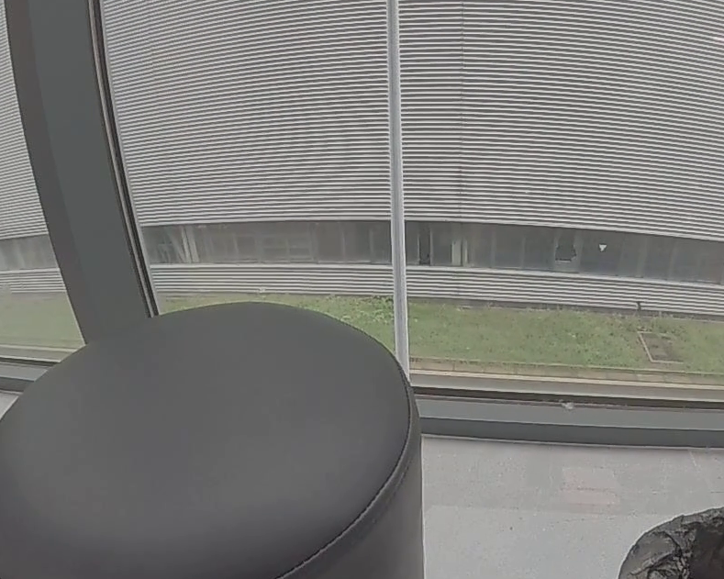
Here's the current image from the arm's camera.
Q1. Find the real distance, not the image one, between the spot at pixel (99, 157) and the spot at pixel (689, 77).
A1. 100.1 centimetres.

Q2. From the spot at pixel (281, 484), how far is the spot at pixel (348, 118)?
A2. 65.8 centimetres.

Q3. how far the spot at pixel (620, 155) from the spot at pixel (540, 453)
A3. 54.3 centimetres.

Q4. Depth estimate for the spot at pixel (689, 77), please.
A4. 61.6 centimetres.

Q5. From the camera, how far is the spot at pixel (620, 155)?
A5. 69.4 centimetres.

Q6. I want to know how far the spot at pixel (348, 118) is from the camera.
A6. 77.2 centimetres.

